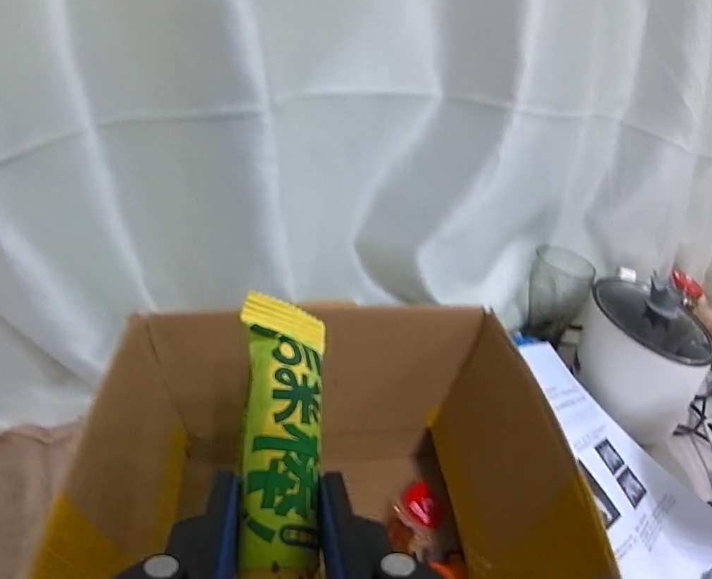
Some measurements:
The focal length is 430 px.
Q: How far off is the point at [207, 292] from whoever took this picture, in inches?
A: 13 inches.
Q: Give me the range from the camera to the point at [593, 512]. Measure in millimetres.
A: 157 millimetres.
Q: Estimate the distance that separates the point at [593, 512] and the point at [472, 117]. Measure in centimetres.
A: 30 centimetres.
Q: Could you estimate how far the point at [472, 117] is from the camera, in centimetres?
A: 34 centimetres.
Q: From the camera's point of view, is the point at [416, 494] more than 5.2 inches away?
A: Yep.
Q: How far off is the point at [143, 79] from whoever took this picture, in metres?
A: 0.24 metres.
